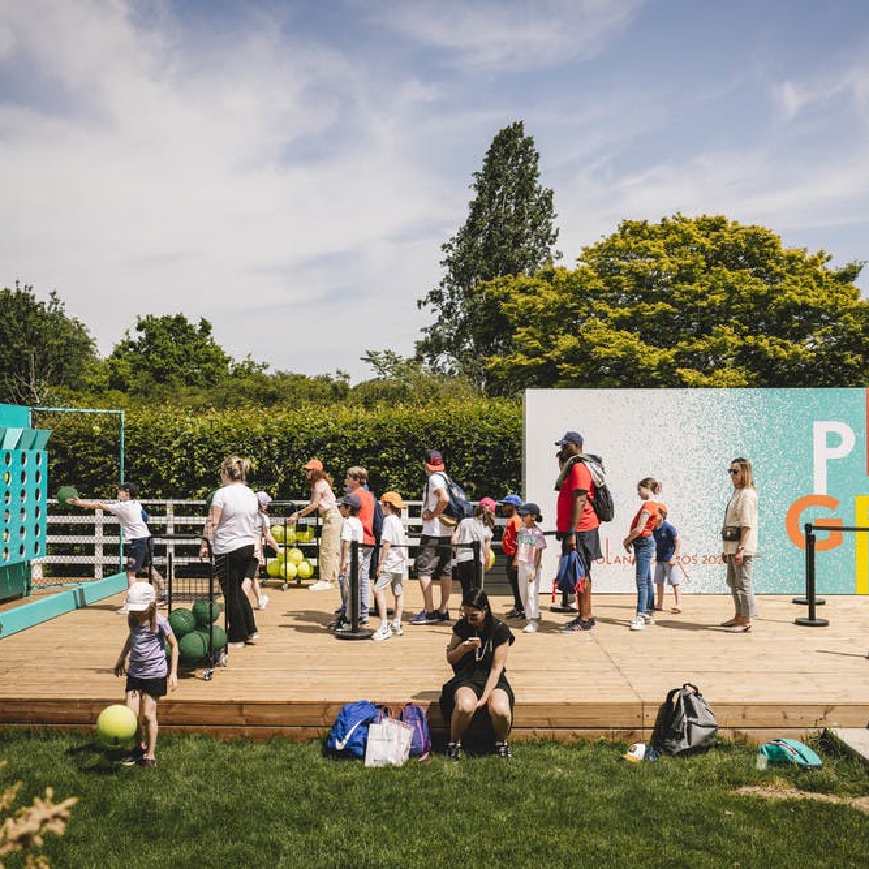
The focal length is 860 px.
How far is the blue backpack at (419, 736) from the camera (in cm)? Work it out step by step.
Endpoints: (409, 703), (424, 758)
True size ~ 39.6 cm
Apparent size = sqrt((424 - 409)**2 + (758 - 703)**2) = 57 px
Depth = focal length * true size / apparent size = 860 * 39.6 / 57 = 597.5 cm
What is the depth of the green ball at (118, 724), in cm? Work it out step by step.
Endpoints: (95, 724), (137, 724)
True size ~ 28.6 cm
Apparent size = 137 - 95 = 42 px
Depth = focal length * true size / apparent size = 860 * 28.6 / 42 = 585.6 cm
